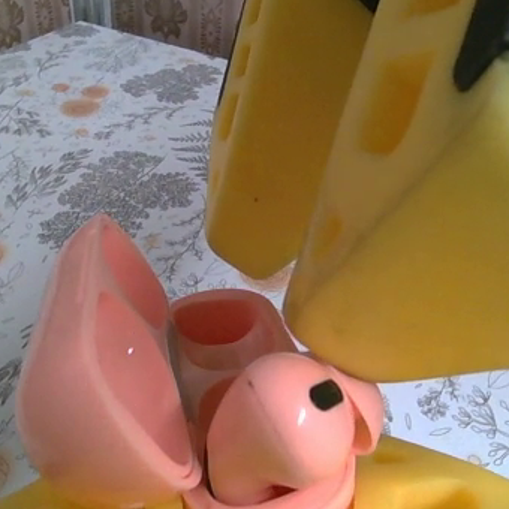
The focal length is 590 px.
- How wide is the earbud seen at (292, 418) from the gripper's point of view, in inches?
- 0.5 in.
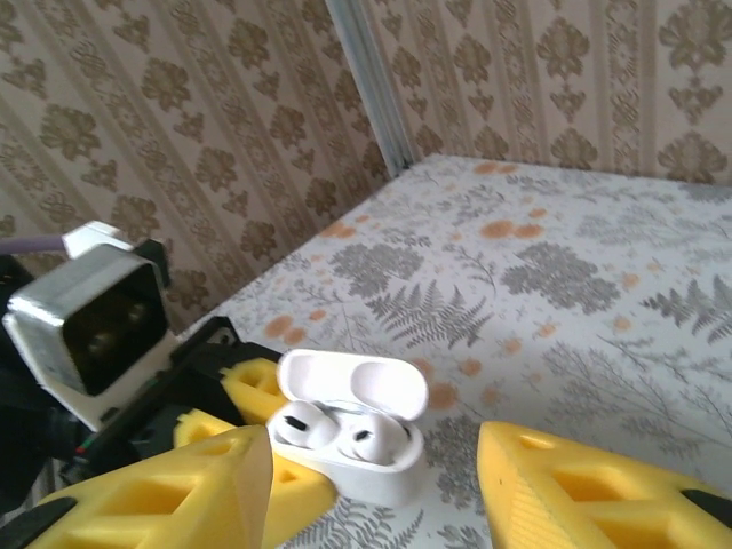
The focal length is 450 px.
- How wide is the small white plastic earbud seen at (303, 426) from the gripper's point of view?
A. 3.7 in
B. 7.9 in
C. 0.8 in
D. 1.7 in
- C
